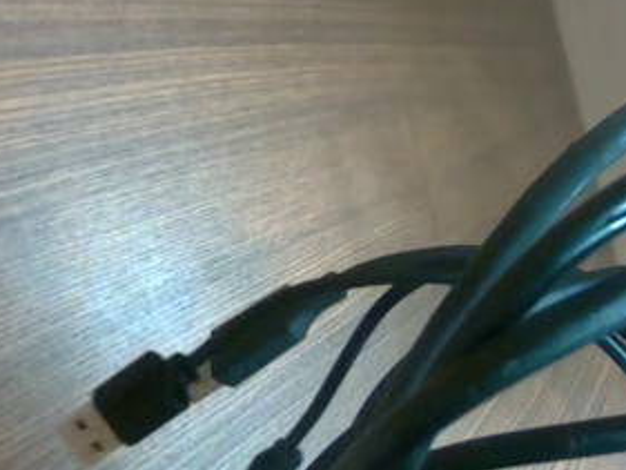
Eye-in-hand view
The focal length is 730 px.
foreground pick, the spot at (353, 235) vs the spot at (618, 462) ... spot at (353, 235)
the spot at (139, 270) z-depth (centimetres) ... 28.0
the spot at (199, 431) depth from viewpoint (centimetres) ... 28.7
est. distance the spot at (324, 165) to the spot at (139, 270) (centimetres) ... 14.8
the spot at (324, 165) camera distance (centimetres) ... 39.8
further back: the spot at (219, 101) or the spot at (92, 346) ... spot at (219, 101)
